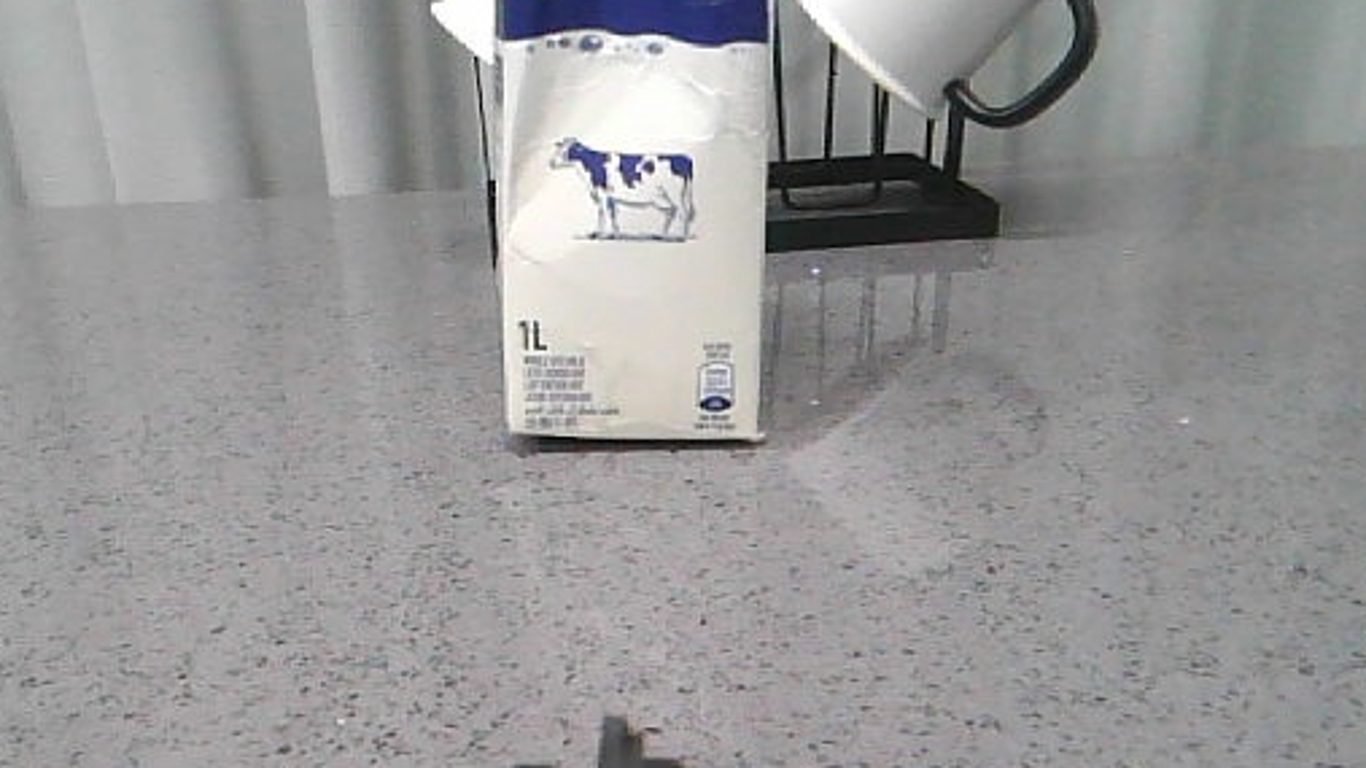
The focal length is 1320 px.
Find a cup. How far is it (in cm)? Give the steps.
Pixel: (917, 22)
Opposite edges: (836, 44), (1095, 44)
Size in the image = 1095 - 836 = 259 px
Actual size: about 10.0 cm
Depth = focal length * actual size / size in the image = 1320 * 10.0 / 259 = 51.0 cm
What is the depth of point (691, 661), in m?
0.283
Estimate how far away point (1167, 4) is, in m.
0.735
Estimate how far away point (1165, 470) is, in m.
0.359
